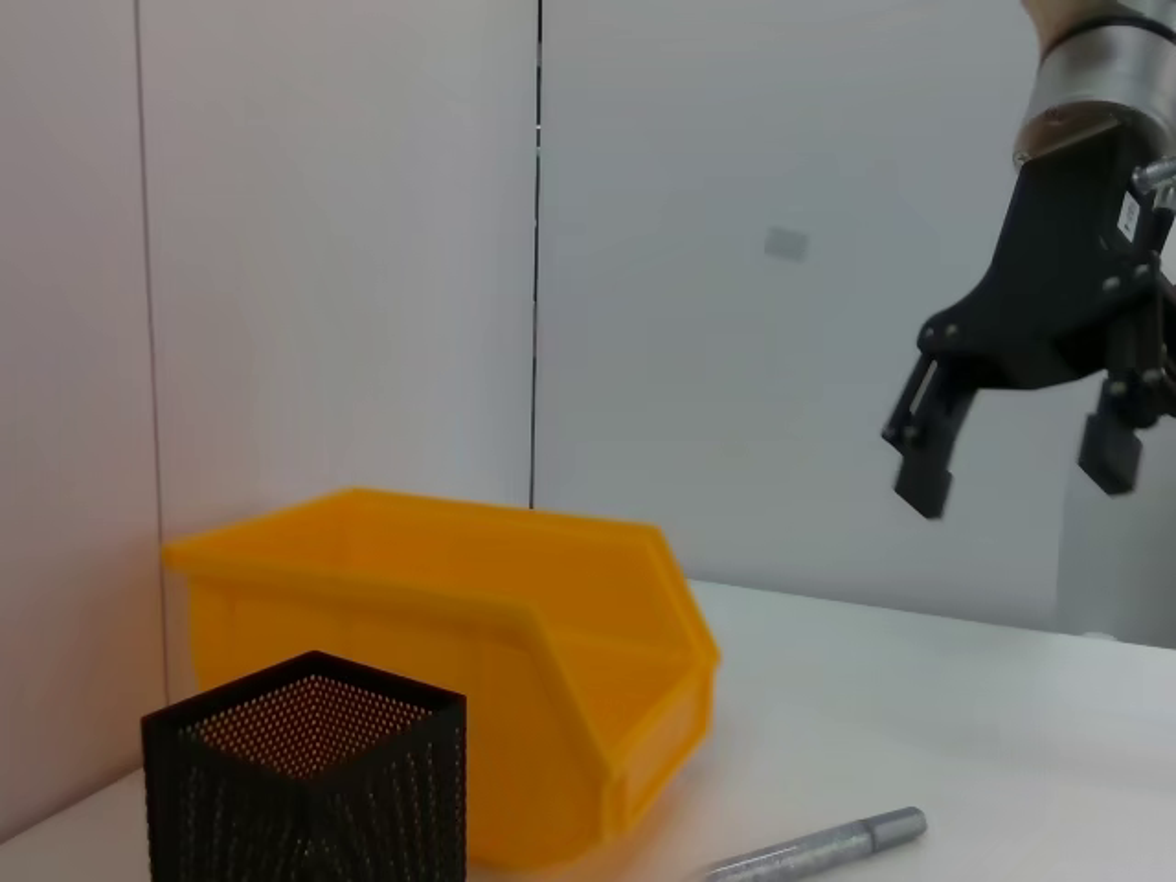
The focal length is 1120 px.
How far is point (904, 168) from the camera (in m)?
0.789
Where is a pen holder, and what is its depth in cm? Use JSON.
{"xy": [291, 730], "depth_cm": 39.2}
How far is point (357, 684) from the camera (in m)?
0.387
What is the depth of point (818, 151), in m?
0.807
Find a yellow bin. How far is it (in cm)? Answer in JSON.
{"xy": [533, 651], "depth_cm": 42.4}
